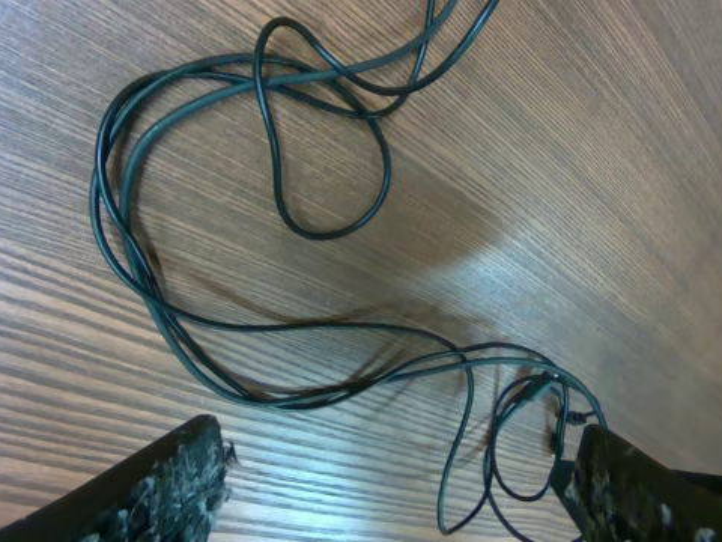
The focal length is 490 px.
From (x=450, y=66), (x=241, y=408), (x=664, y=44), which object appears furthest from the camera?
(x=664, y=44)

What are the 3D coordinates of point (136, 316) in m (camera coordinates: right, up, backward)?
(-0.101, -0.021, -0.231)

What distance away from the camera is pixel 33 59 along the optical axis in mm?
185

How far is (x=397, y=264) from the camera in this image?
277 millimetres

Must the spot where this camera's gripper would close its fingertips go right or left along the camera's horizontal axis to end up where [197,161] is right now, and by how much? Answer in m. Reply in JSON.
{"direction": "left", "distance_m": 0.078}

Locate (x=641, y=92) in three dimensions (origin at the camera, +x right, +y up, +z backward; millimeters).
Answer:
(186, 118, -306)

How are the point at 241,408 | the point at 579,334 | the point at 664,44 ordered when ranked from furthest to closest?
1. the point at 579,334
2. the point at 664,44
3. the point at 241,408

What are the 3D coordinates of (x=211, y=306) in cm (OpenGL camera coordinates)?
(-7.1, -1.7, -24.3)

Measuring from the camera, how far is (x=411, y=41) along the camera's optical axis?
23.4cm

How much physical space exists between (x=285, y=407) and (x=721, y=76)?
380 mm

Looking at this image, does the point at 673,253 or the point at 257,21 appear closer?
the point at 257,21

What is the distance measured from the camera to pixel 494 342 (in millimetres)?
330

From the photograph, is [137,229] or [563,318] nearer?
[137,229]

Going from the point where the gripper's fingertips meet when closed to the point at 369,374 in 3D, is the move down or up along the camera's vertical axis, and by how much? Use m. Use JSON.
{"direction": "down", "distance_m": 0.028}

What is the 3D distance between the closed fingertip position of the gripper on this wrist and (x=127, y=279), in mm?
170

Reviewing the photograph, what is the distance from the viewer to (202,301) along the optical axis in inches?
9.46

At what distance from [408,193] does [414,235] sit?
25mm

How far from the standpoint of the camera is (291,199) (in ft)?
0.787

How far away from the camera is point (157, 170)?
213 millimetres

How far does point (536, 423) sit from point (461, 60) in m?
0.283

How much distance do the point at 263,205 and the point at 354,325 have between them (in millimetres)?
86

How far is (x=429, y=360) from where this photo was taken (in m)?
0.312

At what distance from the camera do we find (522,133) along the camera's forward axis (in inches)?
11.01

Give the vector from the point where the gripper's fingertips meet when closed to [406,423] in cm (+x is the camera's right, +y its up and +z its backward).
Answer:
(2.3, -6.8, -22.8)

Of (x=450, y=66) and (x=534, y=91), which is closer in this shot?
(x=450, y=66)

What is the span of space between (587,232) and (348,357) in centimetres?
18.9

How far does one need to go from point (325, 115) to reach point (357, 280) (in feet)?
0.290
